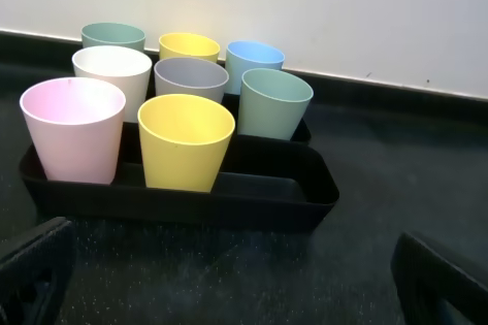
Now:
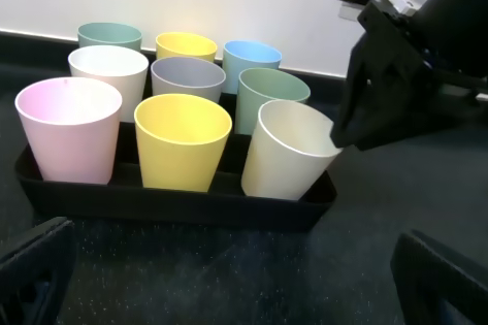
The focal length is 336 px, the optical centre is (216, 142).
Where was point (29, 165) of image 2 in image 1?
[33, 165]
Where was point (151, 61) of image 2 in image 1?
[154, 61]
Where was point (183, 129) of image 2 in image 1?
[186, 129]
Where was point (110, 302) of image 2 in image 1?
[114, 302]
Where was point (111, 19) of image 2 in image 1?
[115, 19]
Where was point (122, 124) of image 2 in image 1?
[125, 124]
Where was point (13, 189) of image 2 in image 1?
[17, 188]
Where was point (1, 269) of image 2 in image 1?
on the gripper
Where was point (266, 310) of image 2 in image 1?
[269, 310]
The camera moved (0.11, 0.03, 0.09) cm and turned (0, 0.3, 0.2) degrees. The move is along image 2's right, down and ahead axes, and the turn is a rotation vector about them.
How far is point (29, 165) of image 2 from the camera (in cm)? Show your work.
Match in image 1: (33, 165)
Lens distortion: small
With the camera's turn undone = (33, 165) rotated by (0, -0.3, -0.2) degrees = (31, 166)
Shift in x = 31 - 29 = 2 px, too small to triangulate
Estimated depth ≈ 27.4 cm
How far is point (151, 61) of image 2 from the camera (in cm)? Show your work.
Match in image 1: (154, 61)
Lens distortion: small
With the camera's turn undone = (154, 61) rotated by (0, -0.3, -0.2) degrees = (152, 61)
Shift in x = 152 - 151 = 1 px, too small to triangulate
Estimated depth ≈ 46.6 cm
